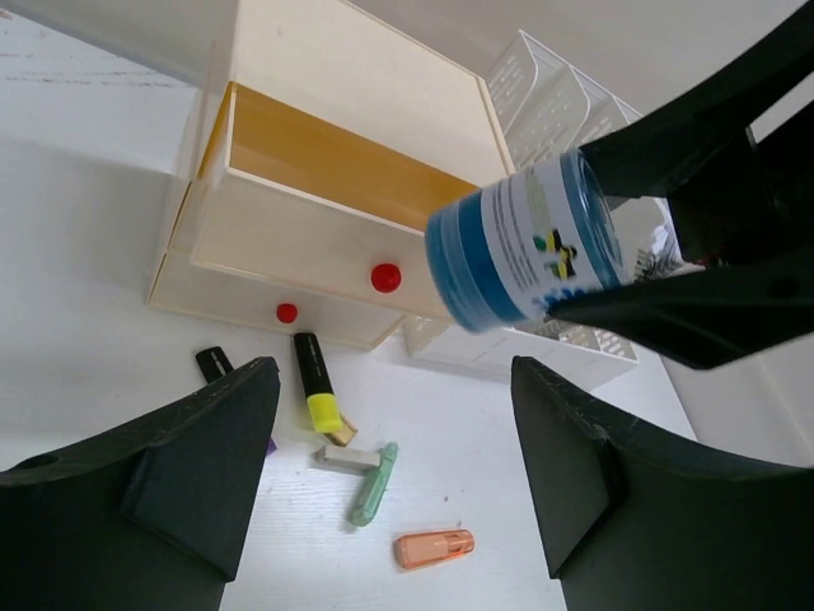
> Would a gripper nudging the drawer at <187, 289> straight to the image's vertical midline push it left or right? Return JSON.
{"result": "right"}
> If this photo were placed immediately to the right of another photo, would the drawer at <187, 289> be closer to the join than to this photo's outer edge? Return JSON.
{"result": "yes"}
